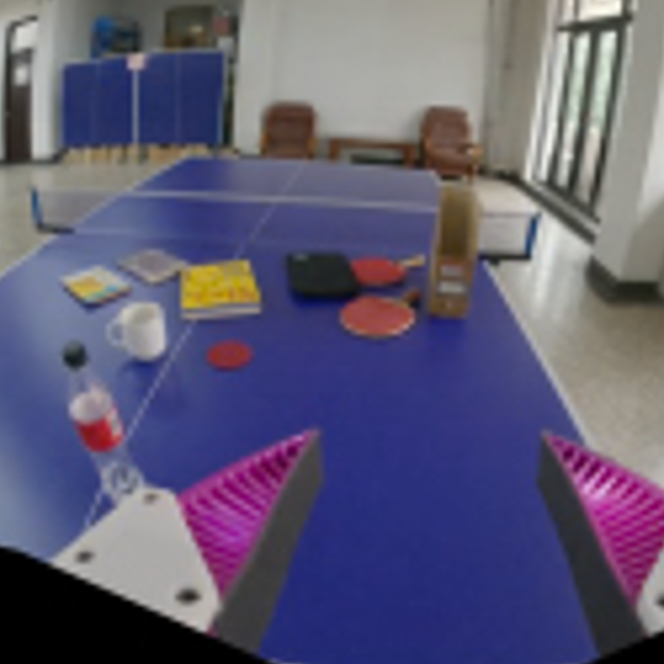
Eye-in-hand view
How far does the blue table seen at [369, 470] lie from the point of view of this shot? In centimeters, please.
66.0 cm
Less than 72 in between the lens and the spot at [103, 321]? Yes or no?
yes
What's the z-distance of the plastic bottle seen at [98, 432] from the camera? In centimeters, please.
49.7 cm
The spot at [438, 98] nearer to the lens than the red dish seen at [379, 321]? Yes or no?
no
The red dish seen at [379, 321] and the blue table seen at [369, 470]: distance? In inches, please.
16.8 in
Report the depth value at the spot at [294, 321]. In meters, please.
1.039 m
